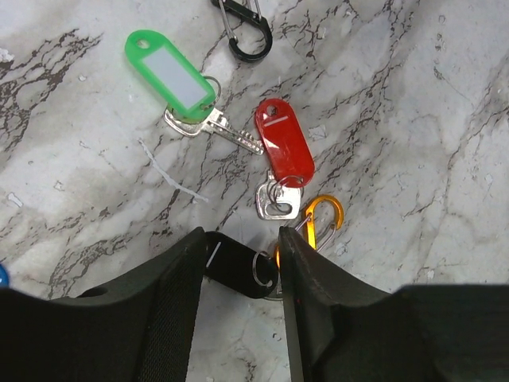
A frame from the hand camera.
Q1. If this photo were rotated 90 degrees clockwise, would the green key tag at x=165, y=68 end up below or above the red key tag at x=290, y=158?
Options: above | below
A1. above

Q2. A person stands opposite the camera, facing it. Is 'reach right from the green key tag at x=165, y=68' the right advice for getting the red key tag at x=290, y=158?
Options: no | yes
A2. no

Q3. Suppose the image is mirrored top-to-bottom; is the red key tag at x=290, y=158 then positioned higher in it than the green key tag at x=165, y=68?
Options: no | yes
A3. yes

